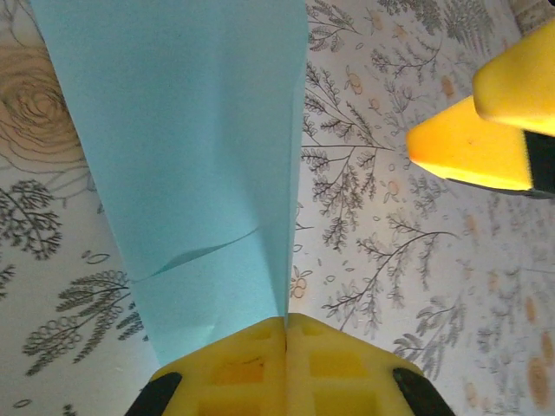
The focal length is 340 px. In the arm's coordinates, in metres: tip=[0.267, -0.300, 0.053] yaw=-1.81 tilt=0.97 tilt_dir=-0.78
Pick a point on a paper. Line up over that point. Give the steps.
Paper: at (182, 90)
Where the gripper would land: (227, 331)
Gap right in the image ≈ -0.027 m
Gap up in the image ≈ 0.087 m
Image right, in the arm's axes = (cos(yaw), sin(yaw)) = (cos(-1.81), sin(-1.81)) = (-0.237, -0.972)
Image up, in the arm's axes = (-sin(yaw), cos(yaw)) = (0.972, -0.237)
Move = gap right × image right + gap up × image up = -0.027 × (-0.237, -0.972) + 0.087 × (0.972, -0.237) = (0.091, 0.006) m
Target = tip + move = (0.267, -0.300) + (0.091, 0.006) = (0.358, -0.294) m
Length of the move = √(0.091² + 0.006²) = 0.091 m
Lined up before moving (within 0.02 m)? 0.091 ≥ 0.02, so no
